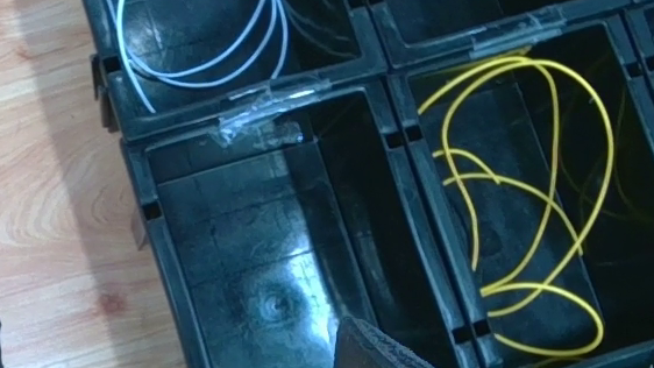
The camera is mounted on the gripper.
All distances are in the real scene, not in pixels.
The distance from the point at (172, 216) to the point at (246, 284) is 52 millimeters.
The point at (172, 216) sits 388 millimeters from the camera.
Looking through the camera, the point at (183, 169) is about 393 millimeters away.
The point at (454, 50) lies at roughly 356 millimeters from the camera.
